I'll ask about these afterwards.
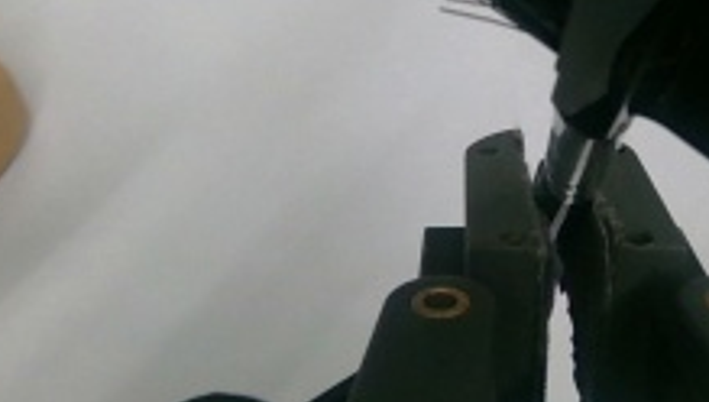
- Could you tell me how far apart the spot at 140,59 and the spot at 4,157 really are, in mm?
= 51
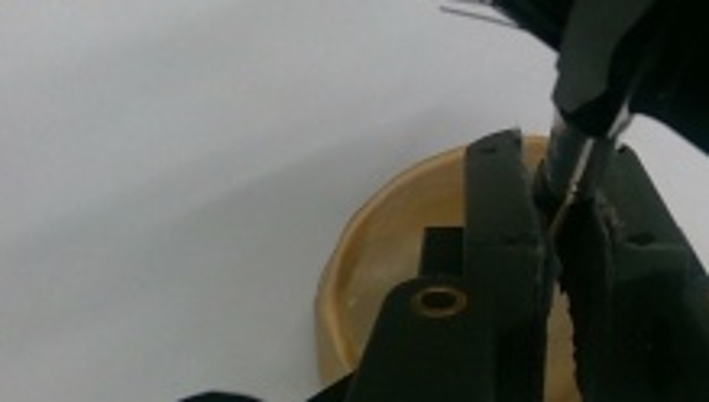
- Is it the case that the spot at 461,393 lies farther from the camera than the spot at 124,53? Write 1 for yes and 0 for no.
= 0
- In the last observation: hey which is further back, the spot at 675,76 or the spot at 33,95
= spot at 33,95
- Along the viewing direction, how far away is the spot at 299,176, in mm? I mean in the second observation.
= 240
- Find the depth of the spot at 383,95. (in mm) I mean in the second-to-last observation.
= 242
